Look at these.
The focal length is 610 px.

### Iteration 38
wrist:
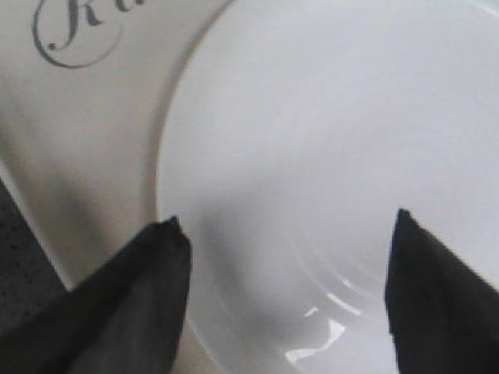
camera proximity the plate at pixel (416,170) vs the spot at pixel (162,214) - the spot at pixel (162,214)
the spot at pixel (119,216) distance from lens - 21 cm

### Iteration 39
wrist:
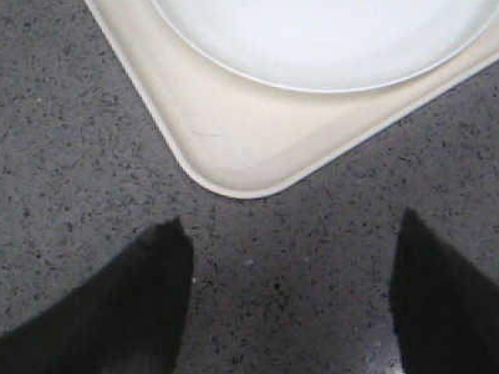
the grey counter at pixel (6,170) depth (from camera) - 28 cm
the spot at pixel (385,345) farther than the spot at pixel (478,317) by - 16 cm
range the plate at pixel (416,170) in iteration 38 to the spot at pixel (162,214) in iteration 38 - 9 cm
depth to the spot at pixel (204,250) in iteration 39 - 26 cm
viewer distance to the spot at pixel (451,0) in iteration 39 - 28 cm
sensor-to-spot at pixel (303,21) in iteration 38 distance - 22 cm
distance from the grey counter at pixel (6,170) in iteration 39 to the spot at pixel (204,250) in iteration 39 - 10 cm
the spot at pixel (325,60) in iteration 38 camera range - 22 cm
